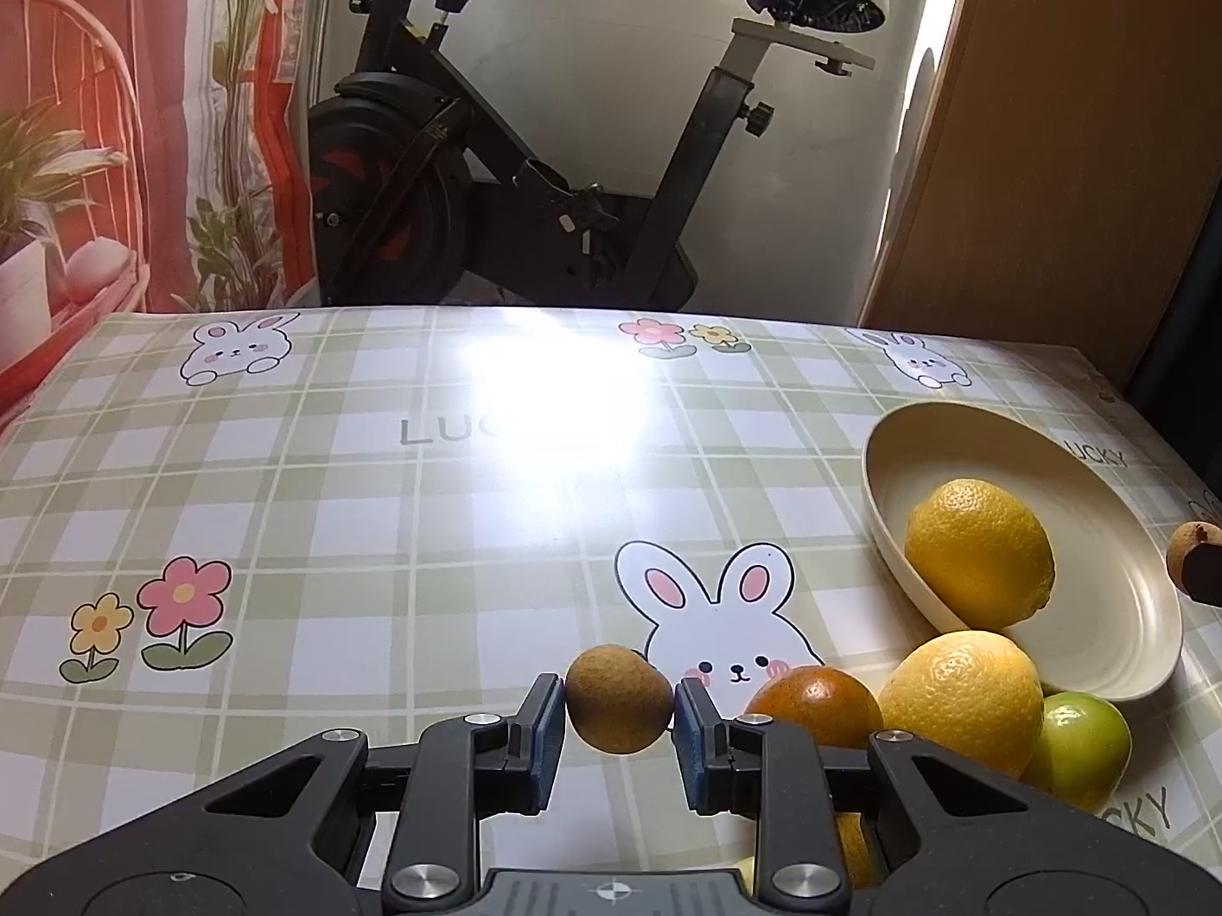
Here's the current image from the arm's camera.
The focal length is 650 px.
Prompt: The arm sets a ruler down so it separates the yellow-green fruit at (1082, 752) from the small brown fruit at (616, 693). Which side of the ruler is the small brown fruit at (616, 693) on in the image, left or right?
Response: left

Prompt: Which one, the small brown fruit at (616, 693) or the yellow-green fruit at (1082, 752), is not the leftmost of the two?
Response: the yellow-green fruit

